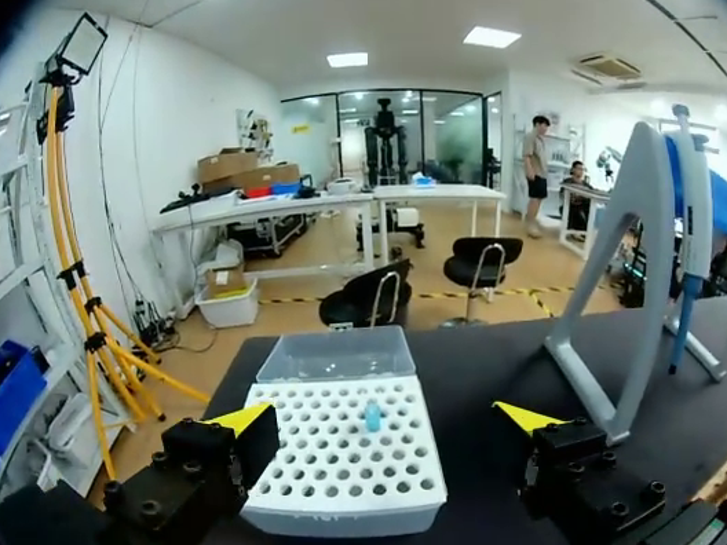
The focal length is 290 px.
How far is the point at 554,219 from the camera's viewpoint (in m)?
3.841

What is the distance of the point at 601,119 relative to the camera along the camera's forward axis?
3.341m

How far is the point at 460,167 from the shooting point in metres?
5.475

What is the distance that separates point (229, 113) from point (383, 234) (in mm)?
2966

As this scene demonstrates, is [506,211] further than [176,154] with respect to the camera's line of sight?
Yes

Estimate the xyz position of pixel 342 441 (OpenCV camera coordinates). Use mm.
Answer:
(-14, 101, 156)

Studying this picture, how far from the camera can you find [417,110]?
5.046 meters

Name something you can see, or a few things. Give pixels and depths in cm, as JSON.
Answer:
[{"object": "white tip box", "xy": [327, 479], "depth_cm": 12.9}]

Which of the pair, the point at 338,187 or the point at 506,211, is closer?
the point at 338,187

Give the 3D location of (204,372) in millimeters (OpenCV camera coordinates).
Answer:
(-902, 534, 1398)

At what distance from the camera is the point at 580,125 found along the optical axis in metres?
3.489

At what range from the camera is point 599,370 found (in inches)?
9.80

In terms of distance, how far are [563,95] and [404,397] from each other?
216.54 inches

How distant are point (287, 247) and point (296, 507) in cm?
337.0

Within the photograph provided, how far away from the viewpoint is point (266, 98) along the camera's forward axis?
422.9 cm

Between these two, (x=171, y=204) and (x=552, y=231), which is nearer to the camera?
(x=171, y=204)

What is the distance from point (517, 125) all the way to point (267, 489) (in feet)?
16.558

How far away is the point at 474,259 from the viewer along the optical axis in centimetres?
117.1
